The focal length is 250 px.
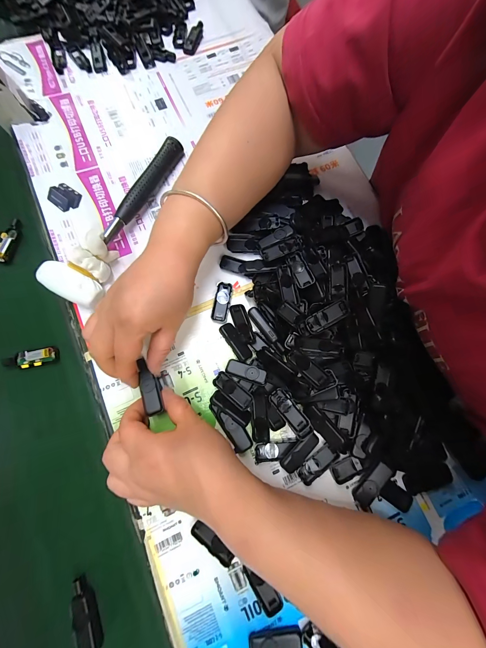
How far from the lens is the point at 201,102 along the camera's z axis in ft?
1.140

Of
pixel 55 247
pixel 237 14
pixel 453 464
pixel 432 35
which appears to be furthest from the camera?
pixel 237 14

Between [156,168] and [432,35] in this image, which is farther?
[156,168]

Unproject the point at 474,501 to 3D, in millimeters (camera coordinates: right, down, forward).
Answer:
(226, 174, 241)

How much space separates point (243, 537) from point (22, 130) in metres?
0.512

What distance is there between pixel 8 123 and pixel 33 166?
0.066 meters

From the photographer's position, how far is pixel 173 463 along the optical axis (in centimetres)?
18.6

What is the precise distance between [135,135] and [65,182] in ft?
0.370

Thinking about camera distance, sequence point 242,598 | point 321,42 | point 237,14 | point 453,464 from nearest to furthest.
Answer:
point 321,42 < point 242,598 < point 453,464 < point 237,14

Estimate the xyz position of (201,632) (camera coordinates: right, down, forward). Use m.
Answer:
(-0.037, 0.273, 0.218)

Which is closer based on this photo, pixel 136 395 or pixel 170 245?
pixel 170 245

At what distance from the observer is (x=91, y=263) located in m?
0.263

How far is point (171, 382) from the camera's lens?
0.266m

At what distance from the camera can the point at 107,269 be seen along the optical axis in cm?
27.7

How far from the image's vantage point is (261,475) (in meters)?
0.246

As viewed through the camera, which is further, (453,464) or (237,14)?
(237,14)

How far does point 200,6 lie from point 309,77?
384mm

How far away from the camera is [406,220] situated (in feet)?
0.742

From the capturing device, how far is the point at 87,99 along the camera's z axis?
1.119ft

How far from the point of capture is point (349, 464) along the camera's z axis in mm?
250

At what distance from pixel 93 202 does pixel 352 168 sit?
13.31 inches

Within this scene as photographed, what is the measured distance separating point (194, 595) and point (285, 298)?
291 millimetres

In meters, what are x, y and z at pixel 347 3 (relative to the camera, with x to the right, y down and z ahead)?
(0.070, -0.215, 0.165)
